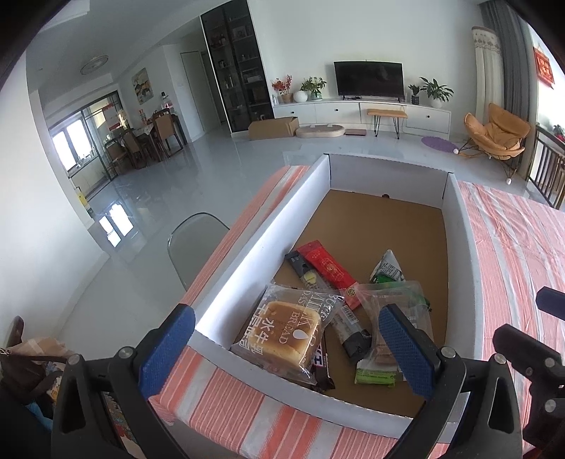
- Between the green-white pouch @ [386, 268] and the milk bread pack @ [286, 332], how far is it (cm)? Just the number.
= 18.5
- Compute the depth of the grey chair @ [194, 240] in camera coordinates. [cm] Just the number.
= 78.0
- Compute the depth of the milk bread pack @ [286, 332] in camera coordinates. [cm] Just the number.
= 24.0
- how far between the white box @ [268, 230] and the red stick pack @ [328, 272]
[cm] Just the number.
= 11.5
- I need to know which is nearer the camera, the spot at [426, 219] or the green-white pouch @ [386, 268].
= green-white pouch @ [386, 268]
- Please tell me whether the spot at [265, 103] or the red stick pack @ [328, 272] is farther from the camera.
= spot at [265, 103]
